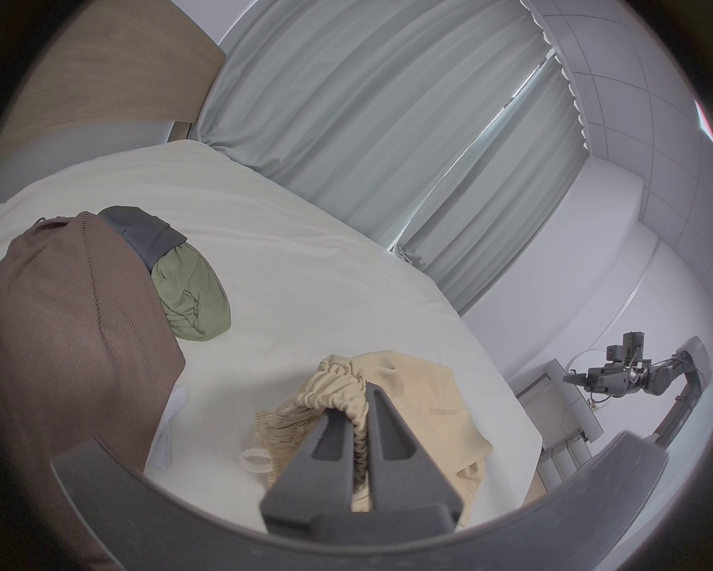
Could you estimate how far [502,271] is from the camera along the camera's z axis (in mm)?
1810

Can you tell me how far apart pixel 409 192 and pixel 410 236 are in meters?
0.335

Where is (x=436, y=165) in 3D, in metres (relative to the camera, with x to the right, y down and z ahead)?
(0.516, -0.770, 1.057)

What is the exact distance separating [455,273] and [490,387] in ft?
4.051

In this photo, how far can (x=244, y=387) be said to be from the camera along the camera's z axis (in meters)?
0.187

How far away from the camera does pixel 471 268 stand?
1.675m

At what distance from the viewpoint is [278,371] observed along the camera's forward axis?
23.1 centimetres

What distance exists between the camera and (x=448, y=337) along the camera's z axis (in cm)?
74.4

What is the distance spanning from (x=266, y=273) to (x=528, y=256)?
239.9 centimetres

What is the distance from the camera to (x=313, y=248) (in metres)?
0.584

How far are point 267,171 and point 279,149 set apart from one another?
13.3 centimetres

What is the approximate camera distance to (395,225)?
1292 millimetres

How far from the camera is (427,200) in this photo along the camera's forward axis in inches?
47.77

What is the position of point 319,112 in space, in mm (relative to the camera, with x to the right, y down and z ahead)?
(-187, -874, 760)

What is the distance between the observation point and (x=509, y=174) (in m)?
1.125

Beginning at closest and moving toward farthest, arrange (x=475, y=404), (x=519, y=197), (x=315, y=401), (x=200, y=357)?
(x=315, y=401) → (x=200, y=357) → (x=475, y=404) → (x=519, y=197)

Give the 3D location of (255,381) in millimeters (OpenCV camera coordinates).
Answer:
(-121, 114, 202)

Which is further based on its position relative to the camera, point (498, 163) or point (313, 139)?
point (498, 163)

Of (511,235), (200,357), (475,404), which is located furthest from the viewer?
(511,235)

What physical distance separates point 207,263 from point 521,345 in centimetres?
238.8

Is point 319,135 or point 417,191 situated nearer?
point 319,135

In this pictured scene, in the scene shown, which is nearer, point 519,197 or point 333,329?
point 333,329

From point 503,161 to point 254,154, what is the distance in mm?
1655
